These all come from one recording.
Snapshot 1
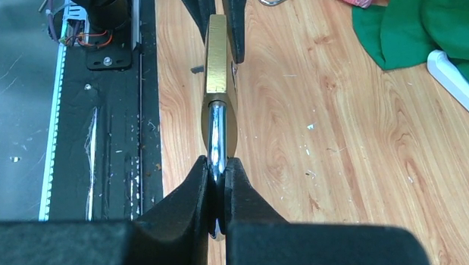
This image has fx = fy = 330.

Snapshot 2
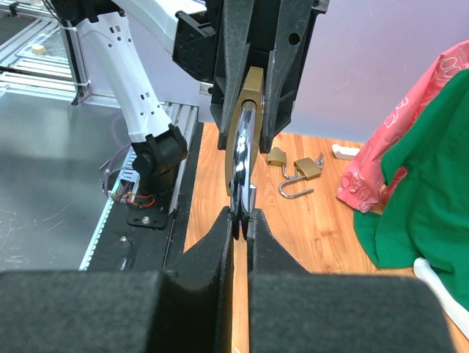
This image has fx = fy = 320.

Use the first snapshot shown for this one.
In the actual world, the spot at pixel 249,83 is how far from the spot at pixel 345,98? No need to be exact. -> Taking depth into account, the spot at pixel 249,83 and the spot at pixel 345,98 are 15 cm apart.
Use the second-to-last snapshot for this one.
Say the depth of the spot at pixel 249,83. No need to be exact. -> Looking through the camera, the spot at pixel 249,83 is about 52 cm away.
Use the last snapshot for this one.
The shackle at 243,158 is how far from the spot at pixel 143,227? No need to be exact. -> As the crow flies, the spot at pixel 143,227 to the shackle at 243,158 is 50 cm.
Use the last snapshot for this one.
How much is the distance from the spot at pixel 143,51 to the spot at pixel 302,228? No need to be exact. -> The vector from the spot at pixel 143,51 to the spot at pixel 302,228 has a length of 57 cm.
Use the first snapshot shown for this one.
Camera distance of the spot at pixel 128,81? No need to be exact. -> The camera's distance to the spot at pixel 128,81 comes out to 51 cm.
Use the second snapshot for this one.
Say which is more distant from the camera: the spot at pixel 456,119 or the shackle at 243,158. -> Comparing the spot at pixel 456,119 with the shackle at 243,158, the object at greater depth is the spot at pixel 456,119.
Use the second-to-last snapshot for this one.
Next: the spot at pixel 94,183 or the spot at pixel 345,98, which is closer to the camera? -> For the spot at pixel 94,183 versus the spot at pixel 345,98, closer to the camera is the spot at pixel 94,183.
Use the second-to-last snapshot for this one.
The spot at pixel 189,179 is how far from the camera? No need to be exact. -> The depth of the spot at pixel 189,179 is 11 cm.
